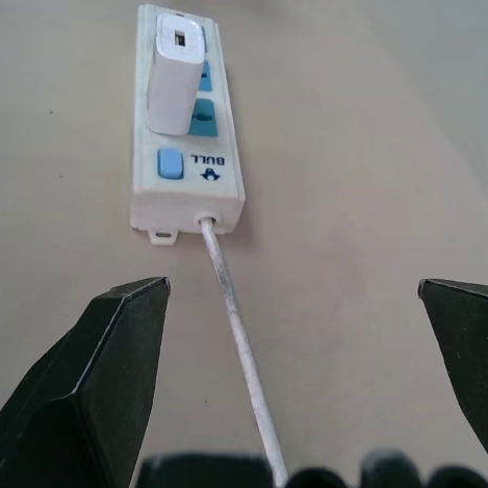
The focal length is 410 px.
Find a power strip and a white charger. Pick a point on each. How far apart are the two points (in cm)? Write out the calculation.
Power strip: pixel (186, 176), depth ≈ 21.2 cm
White charger: pixel (179, 51), depth ≈ 19.3 cm
Gap across the image ≈ 5.6 cm
Depth gap = 21.2 - 19.3 = 1.9 cm
Straight-line distance = sqrt(gap across the image^2 + depth gap^2) = sqrt(5.6^2 + 1.9^2) = 5.9 cm
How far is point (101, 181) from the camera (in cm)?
24.1
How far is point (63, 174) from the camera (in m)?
0.235
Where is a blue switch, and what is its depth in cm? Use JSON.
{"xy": [170, 156], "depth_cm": 21.1}
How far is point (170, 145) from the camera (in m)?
0.219
